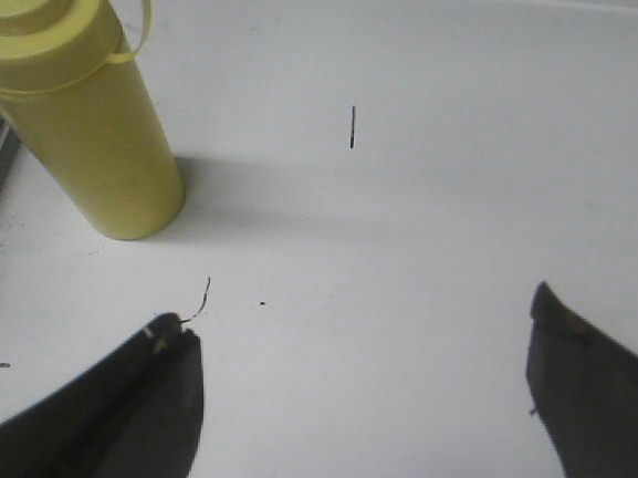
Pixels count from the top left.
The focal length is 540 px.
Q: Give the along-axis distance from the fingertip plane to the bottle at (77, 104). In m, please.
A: 0.131 meters
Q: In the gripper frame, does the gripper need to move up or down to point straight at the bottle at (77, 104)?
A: up
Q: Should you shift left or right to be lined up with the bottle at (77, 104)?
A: left
